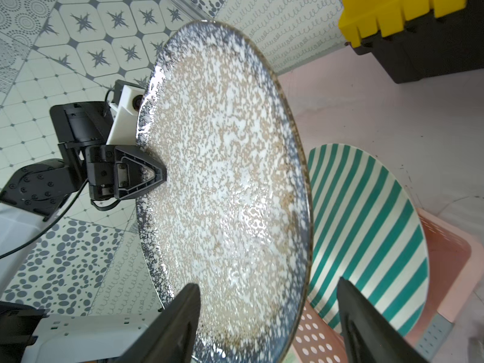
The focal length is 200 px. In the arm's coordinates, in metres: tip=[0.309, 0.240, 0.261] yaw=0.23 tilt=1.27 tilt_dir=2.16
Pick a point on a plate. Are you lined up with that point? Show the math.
Plate: pixel (229, 175)
Going straight down, the gripper lands at: (298, 299)
Error right in the picture ≈ -0.032 m
Error up in the picture ≈ 0.077 m
Picture right, in the arm's axes = (cos(yaw), sin(yaw)) = (cos(0.23), sin(0.23)) = (0.974, 0.228)
Picture up, in the arm's axes = (-sin(yaw), cos(yaw)) = (-0.228, 0.974)
Move = error right * picture right + error up * picture up = -0.032 * (0.974, 0.228) + 0.077 * (-0.228, 0.974) = (-0.049, 0.068) m
Goal = tip + move = (0.309, 0.240) + (-0.049, 0.068) = (0.260, 0.308) m
Distance to move = sqrt((-0.049)^2 + 0.068^2) = 0.084 m
Lined up (within 0.02 m)? 0.084 >= 0.02, so no
